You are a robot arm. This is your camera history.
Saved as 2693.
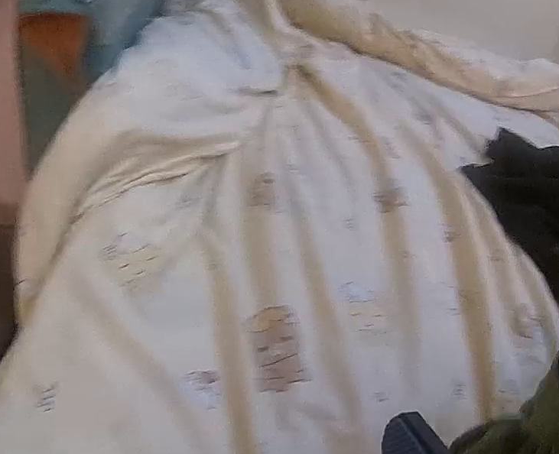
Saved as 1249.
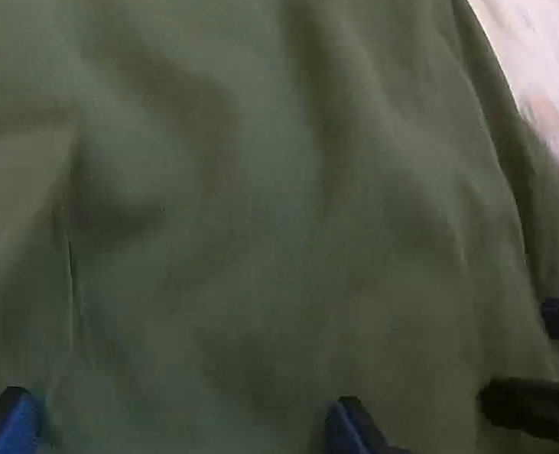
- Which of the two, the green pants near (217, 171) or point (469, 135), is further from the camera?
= point (469, 135)
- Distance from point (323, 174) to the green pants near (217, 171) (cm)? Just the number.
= 3.3
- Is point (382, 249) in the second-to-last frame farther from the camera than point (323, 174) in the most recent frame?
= yep
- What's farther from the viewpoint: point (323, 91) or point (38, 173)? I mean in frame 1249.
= point (323, 91)
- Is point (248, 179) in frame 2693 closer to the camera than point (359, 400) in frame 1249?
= nope
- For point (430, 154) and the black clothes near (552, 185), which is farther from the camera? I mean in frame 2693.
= point (430, 154)
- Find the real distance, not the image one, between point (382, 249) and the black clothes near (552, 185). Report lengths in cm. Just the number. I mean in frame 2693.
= 30.8
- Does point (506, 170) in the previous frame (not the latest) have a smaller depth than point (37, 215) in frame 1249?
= nope
